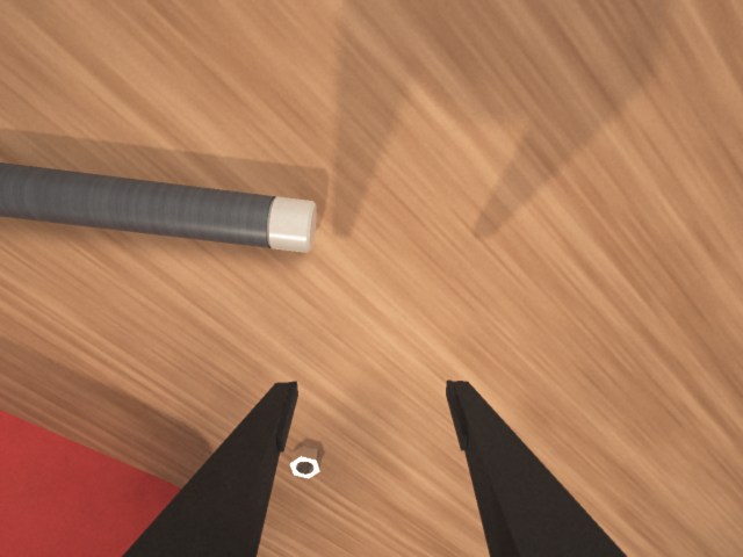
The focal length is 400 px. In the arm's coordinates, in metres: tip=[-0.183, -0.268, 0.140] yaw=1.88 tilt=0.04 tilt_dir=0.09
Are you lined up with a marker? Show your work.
Marker: pixel (156, 208)
Spot straight below the gripper: (372, 313)
Gap right in the picture ≈ -0.069 m
Gap up in the picture ≈ 0.049 m
Picture right, in the arm's axes = (cos(yaw), sin(yaw)) = (cos(1.88), sin(1.88)) = (-0.304, 0.953)
Picture up, in the arm's axes = (-sin(yaw), cos(yaw)) = (-0.953, -0.304)
Move = gap right * picture right + gap up * picture up = -0.069 * (-0.304, 0.953) + 0.049 * (-0.953, -0.304) = (-0.026, -0.081) m
New position = tip + move = (-0.183, -0.268) + (-0.026, -0.081) = (-0.209, -0.349) m
Length of the move = sqrt((-0.026)^2 + (-0.081)^2) = 0.085 m
Lined up (within 0.02 m)? 0.085 >= 0.02, so no
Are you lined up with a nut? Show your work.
Nut: pixel (303, 465)
Spot straight below the gripper: (372, 313)
Gap right in the picture ≈ -0.035 m
Gap up in the picture ≈ -0.084 m
Picture right, in the arm's axes = (cos(yaw), sin(yaw)) = (cos(1.88), sin(1.88)) = (-0.304, 0.953)
Picture up, in the arm's axes = (-sin(yaw), cos(yaw)) = (-0.953, -0.304)
Move = gap right * picture right + gap up * picture up = -0.035 * (-0.304, 0.953) + (-0.084) * (-0.953, -0.304) = (0.091, -0.008) m
New position = tip + move = (-0.183, -0.268) + (0.091, -0.008) = (-0.092, -0.276) m
Length of the move = sqrt(0.091^2 + (-0.008)^2) = 0.091 m
Lined up (within 0.02 m)? 0.091 >= 0.02, so no
